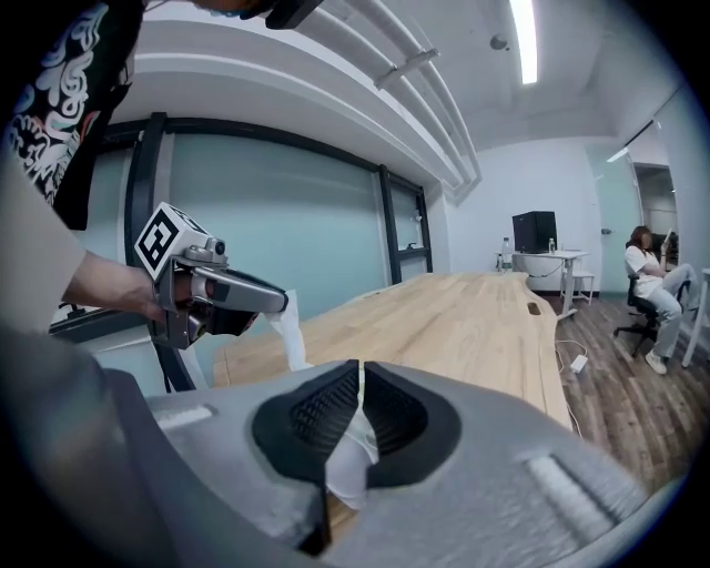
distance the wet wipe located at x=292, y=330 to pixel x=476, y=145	382.1 cm
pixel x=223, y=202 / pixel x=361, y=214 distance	101.3 cm
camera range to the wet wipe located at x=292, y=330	18.3 cm
